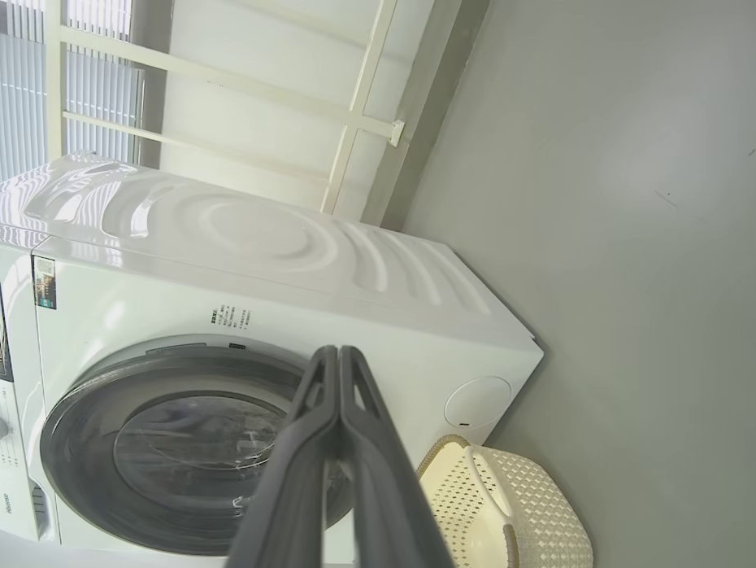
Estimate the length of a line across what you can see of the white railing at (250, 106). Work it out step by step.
Actual size ~ 82.8 cm
Endpoints: (46, 106), (364, 106)
Size in the image = 364 - 46 = 318 px
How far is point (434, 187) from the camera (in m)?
1.065
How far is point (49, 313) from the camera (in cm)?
44.6
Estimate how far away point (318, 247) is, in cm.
62.3
